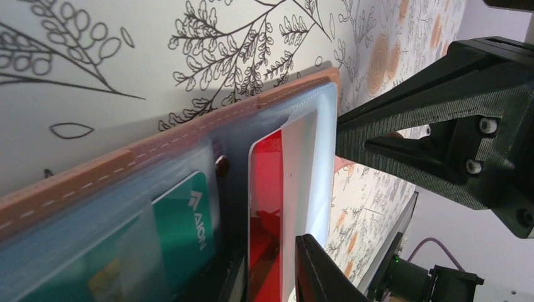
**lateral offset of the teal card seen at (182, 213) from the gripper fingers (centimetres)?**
2.3cm to the left, roughly.

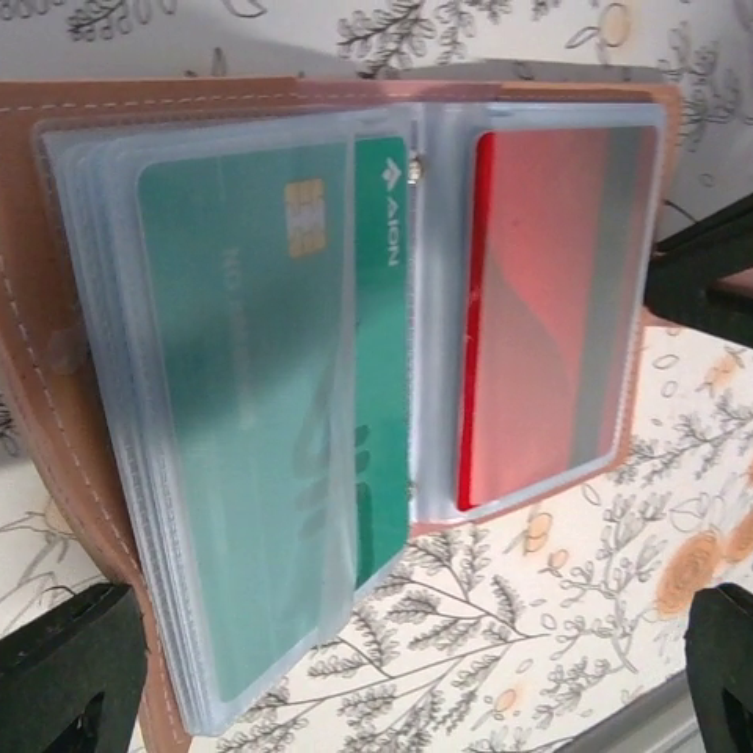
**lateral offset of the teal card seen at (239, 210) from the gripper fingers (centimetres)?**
2.4cm to the left, roughly.

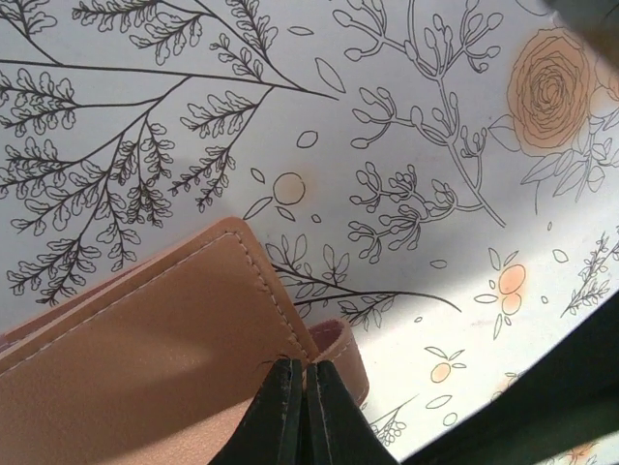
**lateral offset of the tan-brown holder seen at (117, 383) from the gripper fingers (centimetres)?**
3.9cm to the left, roughly.

